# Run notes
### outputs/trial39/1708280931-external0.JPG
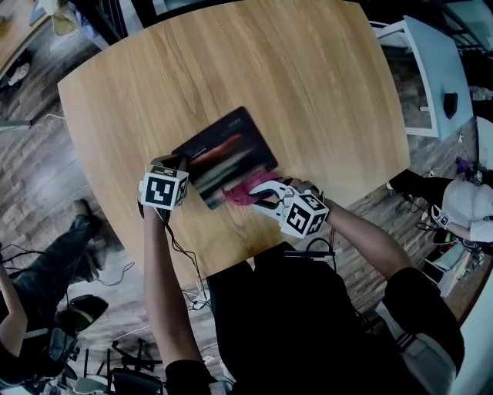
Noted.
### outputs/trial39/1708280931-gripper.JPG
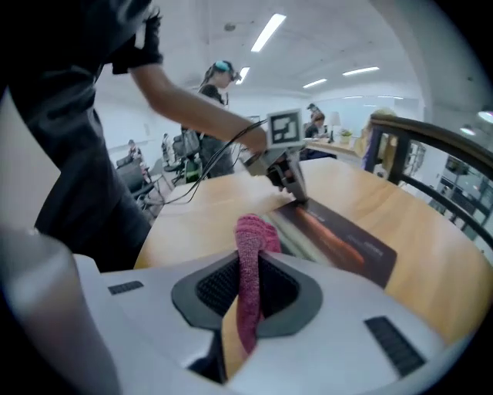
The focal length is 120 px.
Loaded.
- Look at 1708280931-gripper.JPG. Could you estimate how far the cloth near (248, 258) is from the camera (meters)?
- Approximately 0.090m.
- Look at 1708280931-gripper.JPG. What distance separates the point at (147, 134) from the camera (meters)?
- Approximately 3.251m.
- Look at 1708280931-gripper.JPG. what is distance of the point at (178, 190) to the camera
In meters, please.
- Approximately 0.415m.
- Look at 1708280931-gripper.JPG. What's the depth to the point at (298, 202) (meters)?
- Approximately 0.264m.
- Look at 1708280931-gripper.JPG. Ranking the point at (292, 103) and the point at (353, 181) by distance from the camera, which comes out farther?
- The point at (292, 103).
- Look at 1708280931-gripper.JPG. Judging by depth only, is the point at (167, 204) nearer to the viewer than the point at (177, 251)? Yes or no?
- No.
